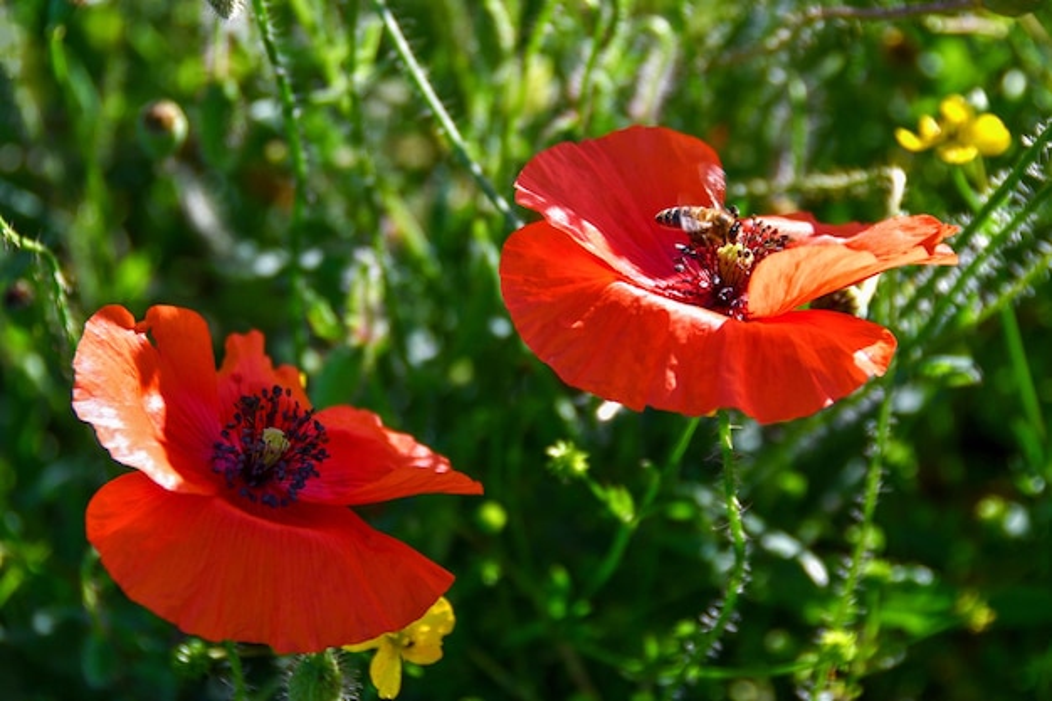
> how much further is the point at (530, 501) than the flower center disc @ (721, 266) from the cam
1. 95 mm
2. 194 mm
1
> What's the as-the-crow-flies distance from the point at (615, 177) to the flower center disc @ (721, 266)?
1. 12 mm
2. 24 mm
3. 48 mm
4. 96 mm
2
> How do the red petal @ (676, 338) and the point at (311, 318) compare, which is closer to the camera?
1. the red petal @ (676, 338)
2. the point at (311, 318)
1
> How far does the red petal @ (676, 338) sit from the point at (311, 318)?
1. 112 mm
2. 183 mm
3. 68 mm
1
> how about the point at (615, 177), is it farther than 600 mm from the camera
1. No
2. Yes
1
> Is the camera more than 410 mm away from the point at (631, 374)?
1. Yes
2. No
2
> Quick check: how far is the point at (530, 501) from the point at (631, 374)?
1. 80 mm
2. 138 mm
2
